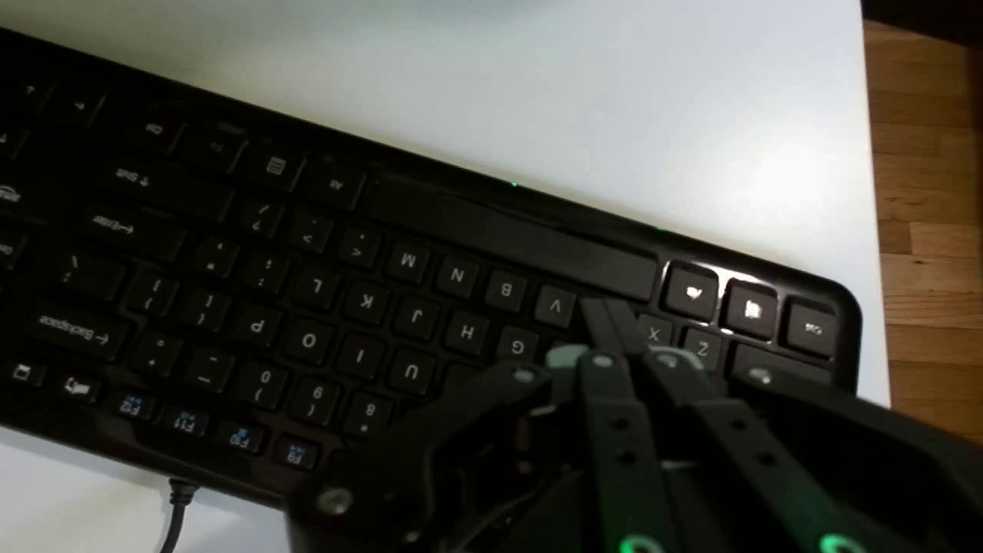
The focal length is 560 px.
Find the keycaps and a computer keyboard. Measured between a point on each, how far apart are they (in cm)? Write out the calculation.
Keycaps: at (365, 302), depth: about 20.4 cm
Computer keyboard: at (414, 319), depth: about 20.4 cm
Difference across the image: about 1.9 cm
Depth difference = 20.4 - 20.4 = 0.0 cm
Total distance = sqrt(difference across the image^2 + depth difference^2) = sqrt(1.9^2 + 0.0^2) = 1.9 cm
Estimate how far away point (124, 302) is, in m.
0.199
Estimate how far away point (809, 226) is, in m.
0.238
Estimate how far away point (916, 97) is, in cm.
105.9
